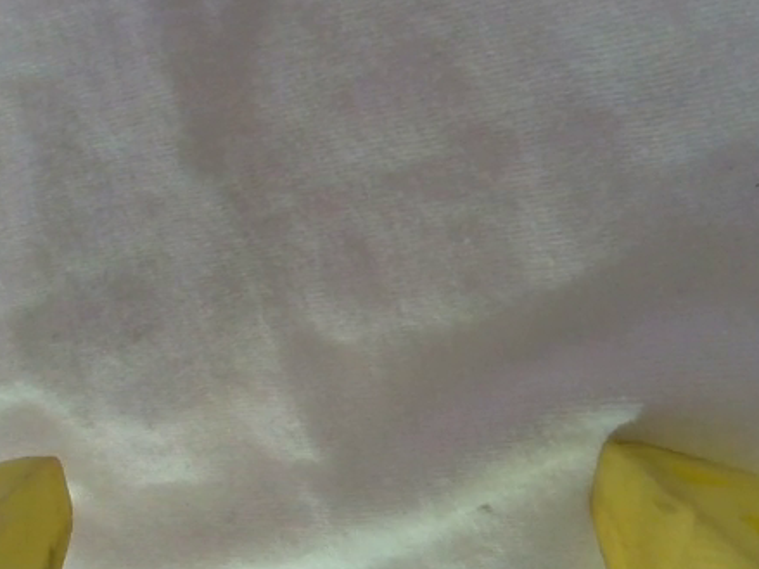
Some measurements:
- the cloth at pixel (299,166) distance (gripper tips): 1.7in
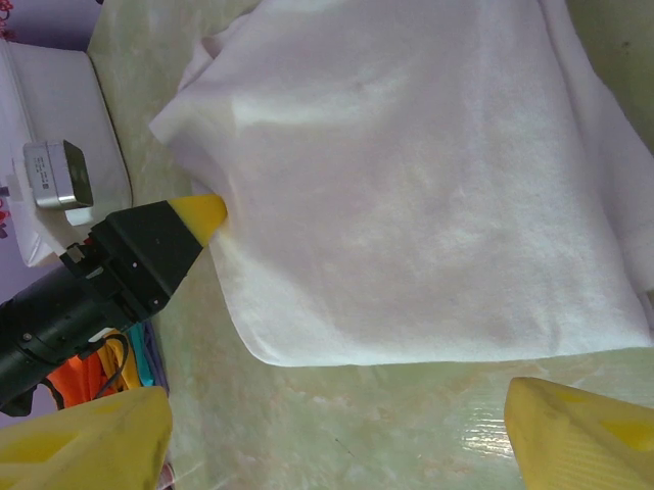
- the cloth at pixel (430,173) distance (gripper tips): 4.4in
